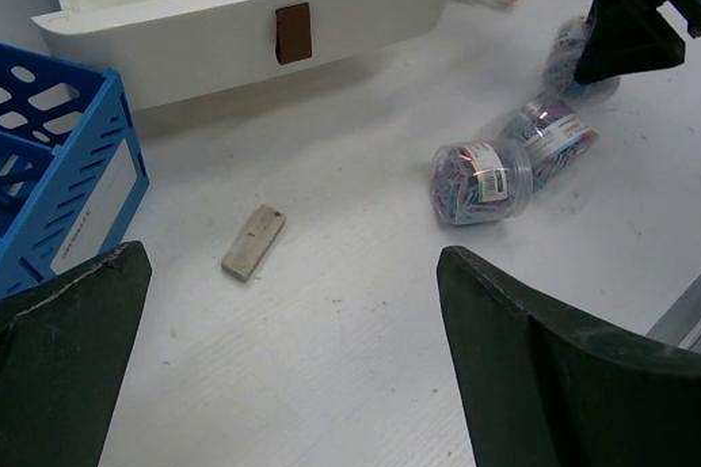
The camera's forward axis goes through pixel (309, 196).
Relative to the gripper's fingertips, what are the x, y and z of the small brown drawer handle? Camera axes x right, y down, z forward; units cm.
(-0.4, -10.7, 17.3)
